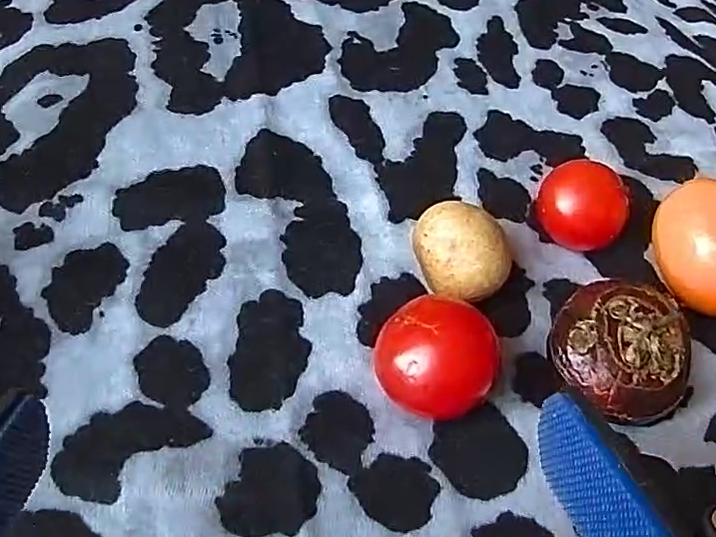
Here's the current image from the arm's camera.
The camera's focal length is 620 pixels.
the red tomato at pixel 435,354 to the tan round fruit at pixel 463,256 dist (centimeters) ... 3.1
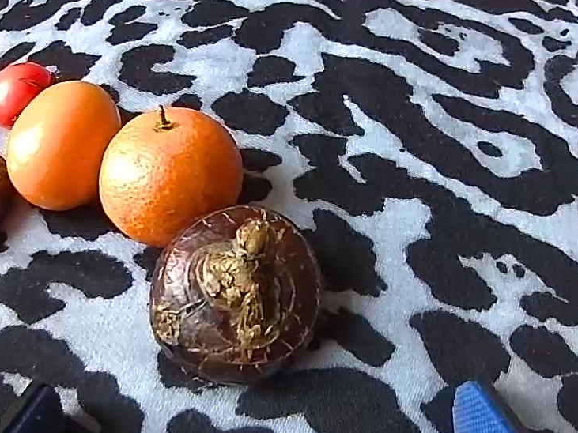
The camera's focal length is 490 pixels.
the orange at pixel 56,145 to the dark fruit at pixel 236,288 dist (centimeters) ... 7.1
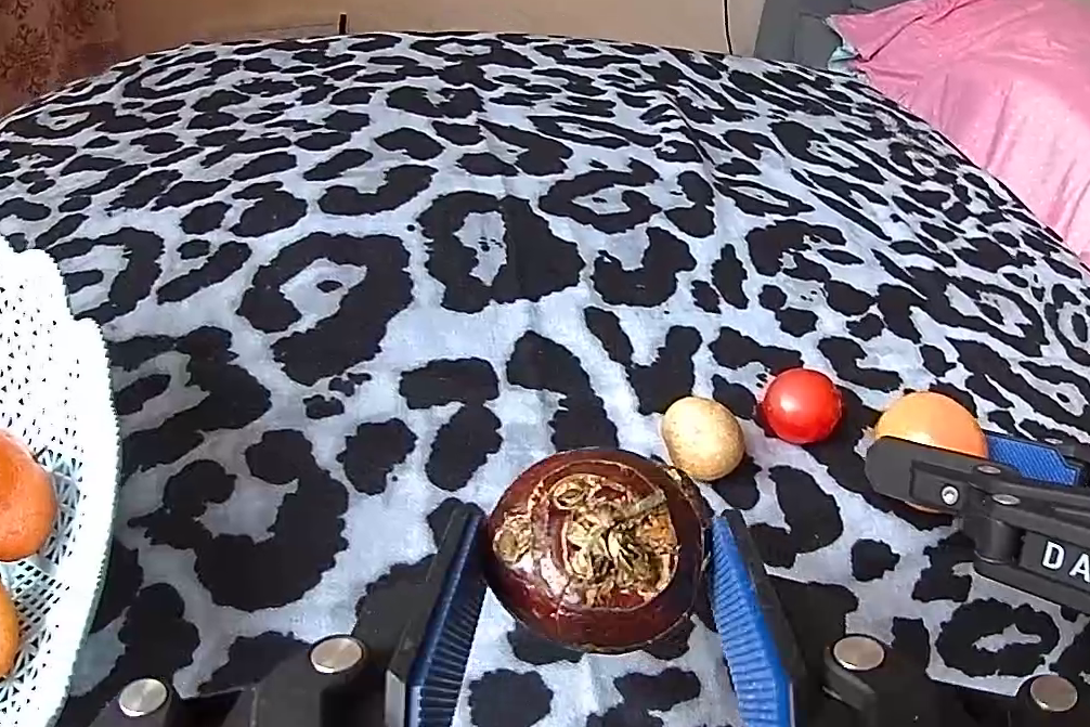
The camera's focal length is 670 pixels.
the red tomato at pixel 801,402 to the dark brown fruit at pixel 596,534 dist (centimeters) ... 13.7
